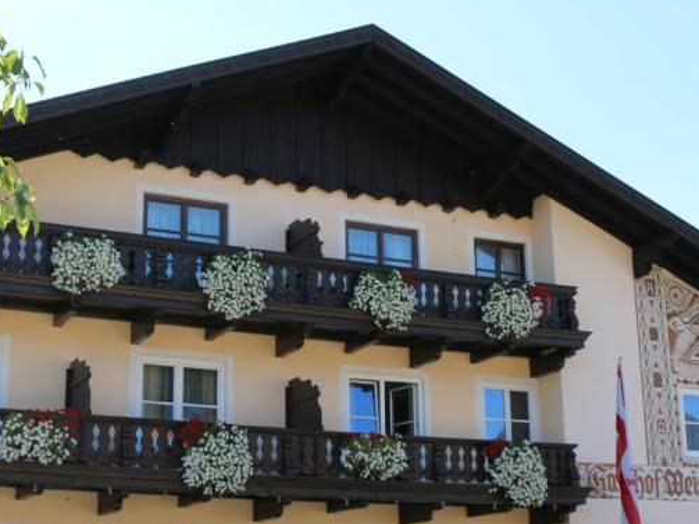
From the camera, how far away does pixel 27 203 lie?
709 centimetres

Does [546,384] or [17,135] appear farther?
[546,384]

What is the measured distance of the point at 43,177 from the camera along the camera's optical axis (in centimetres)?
2004

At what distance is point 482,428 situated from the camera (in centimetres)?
2247

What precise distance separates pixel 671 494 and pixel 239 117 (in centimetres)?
963

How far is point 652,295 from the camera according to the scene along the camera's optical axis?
2437cm

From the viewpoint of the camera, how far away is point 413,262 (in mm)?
22837

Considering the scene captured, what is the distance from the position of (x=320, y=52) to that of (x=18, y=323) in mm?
6218

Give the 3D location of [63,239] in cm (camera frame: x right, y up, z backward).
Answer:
(-392, 31, -1846)

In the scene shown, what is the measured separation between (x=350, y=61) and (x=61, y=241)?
6107 millimetres

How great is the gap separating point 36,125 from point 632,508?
10.5 meters

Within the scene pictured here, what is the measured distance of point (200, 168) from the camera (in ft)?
69.5

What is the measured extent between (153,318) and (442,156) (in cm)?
656

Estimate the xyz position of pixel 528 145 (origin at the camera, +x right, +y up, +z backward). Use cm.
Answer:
(296, 193, -2272)

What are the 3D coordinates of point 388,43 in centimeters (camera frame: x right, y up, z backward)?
(61, 346, -2170)

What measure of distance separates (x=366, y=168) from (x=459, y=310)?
9.77 ft

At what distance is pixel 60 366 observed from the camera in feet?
63.5

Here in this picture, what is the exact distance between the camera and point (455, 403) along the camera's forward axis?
22.4m

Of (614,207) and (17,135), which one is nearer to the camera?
(17,135)

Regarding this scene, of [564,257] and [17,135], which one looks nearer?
[17,135]

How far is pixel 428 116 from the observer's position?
23.1 m
